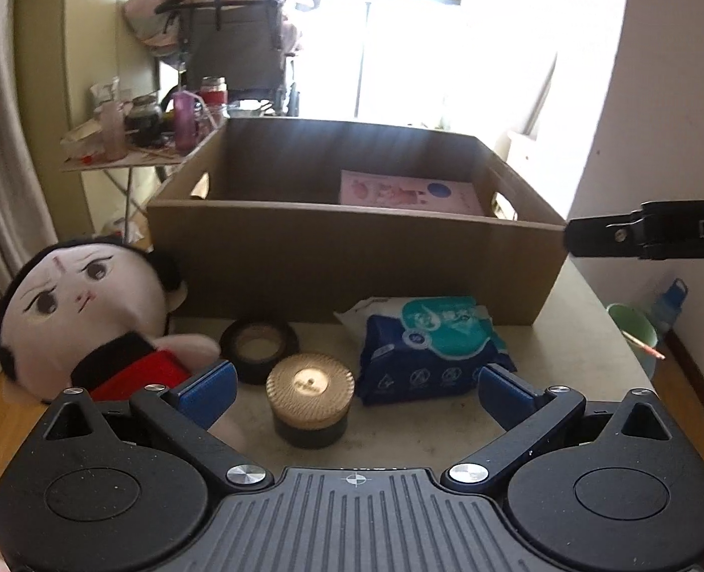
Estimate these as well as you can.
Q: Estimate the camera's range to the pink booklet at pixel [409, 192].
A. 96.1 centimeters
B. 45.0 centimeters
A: B. 45.0 centimeters
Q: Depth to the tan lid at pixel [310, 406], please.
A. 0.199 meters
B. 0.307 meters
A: A. 0.199 meters
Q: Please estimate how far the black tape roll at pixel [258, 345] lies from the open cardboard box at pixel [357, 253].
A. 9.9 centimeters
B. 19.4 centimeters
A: A. 9.9 centimeters
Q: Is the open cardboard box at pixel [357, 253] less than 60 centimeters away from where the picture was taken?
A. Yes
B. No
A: A. Yes
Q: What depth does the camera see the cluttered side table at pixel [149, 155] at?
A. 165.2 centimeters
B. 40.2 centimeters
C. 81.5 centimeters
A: C. 81.5 centimeters
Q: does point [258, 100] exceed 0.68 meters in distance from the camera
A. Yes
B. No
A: A. Yes
